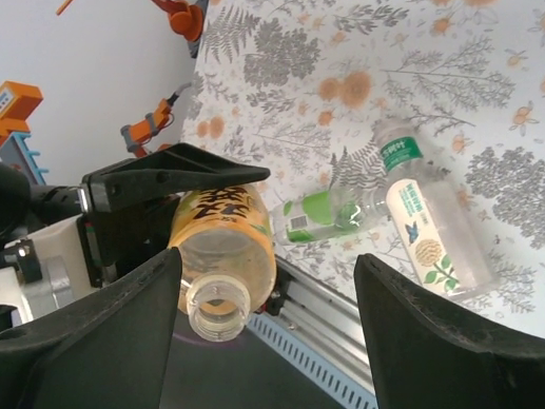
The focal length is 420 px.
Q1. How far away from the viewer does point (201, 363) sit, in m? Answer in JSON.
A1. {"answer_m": 0.747}

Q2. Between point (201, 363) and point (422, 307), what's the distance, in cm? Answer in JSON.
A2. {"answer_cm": 72.4}

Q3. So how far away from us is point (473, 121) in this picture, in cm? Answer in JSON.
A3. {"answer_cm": 42.8}

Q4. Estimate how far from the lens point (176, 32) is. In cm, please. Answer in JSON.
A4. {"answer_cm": 80.2}

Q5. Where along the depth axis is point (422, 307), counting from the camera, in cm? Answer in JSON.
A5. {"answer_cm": 9.2}

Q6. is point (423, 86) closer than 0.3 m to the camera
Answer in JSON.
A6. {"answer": false}

